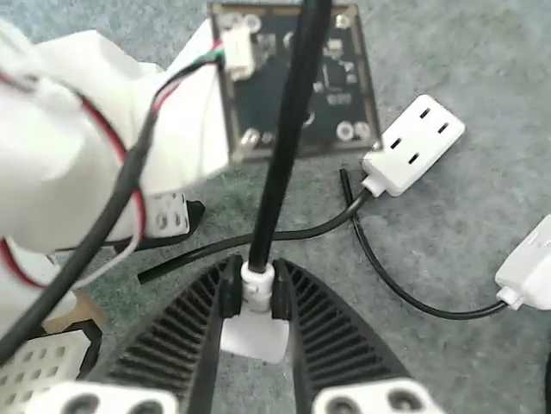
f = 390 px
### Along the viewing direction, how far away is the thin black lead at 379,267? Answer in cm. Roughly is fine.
about 21 centimetres

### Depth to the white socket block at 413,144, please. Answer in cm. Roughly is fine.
about 20 centimetres

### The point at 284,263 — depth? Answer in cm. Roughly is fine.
about 12 centimetres

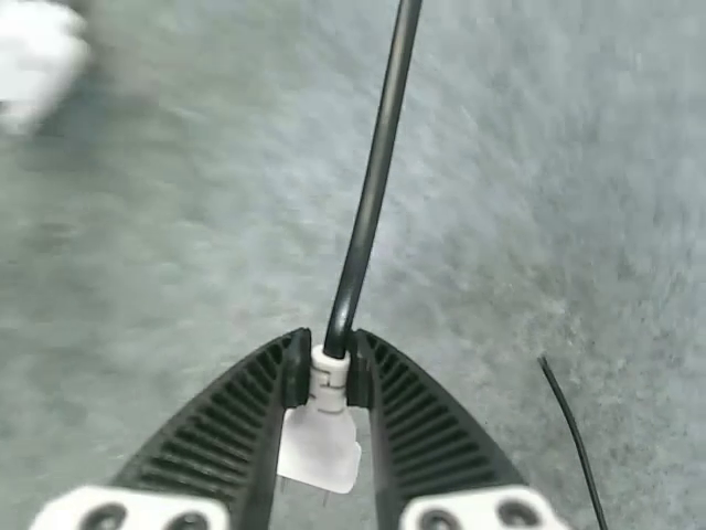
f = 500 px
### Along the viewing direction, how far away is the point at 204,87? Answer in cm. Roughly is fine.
about 23 centimetres

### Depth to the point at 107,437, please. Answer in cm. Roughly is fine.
about 23 centimetres

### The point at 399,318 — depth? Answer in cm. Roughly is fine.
about 25 centimetres

